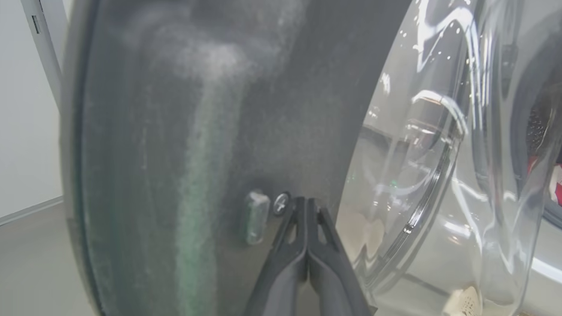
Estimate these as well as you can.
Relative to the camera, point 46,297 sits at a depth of 54.8 cm.
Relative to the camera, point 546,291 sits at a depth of 40.5 cm.
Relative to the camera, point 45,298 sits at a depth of 54.8 cm.
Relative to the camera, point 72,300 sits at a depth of 54.7 cm.
